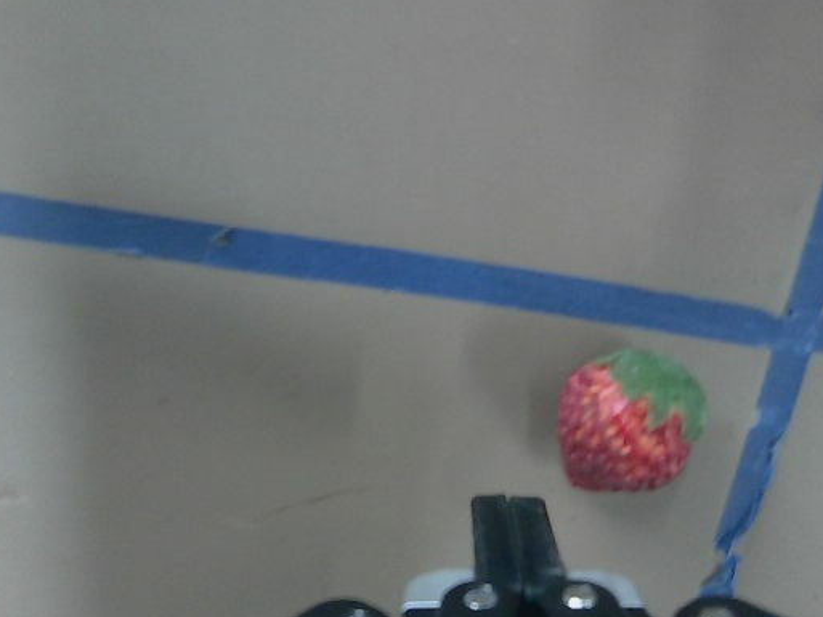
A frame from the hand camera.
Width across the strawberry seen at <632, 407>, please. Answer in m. 0.034 metres
